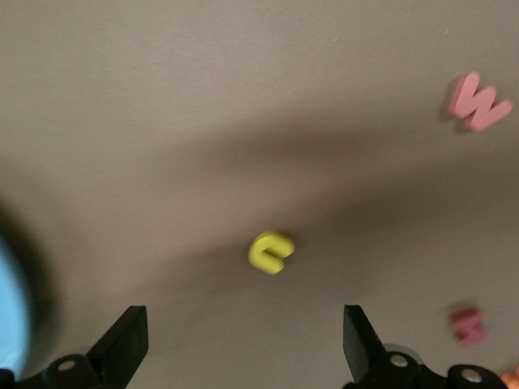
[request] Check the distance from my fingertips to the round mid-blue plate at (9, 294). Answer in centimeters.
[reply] About 14.9 centimeters.
